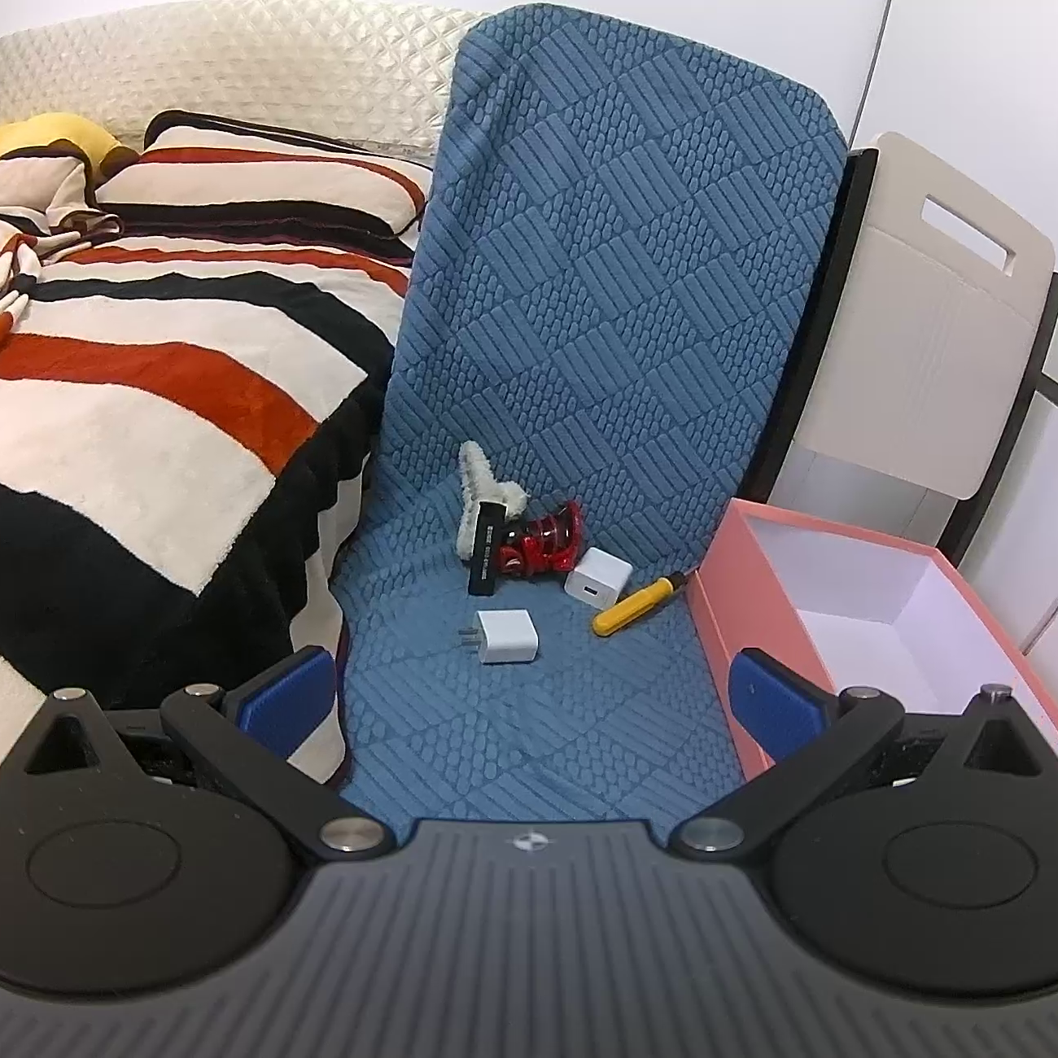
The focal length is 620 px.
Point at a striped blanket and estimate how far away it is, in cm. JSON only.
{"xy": [129, 435], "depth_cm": 31.1}
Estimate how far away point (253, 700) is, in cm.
10.1
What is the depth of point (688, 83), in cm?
42.9
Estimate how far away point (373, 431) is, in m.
0.565
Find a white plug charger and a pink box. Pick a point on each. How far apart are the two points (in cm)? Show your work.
White plug charger: pixel (504, 637), depth ~ 47.5 cm
Pink box: pixel (849, 604), depth ~ 64.9 cm
Gap across the image ~ 39.3 cm
Depth gap = 64.9 - 47.5 = 17.4 cm
Total distance = sqrt(gap across the image**2 + depth gap**2) = sqrt(39.3**2 + 17.4**2) = 43.0 cm
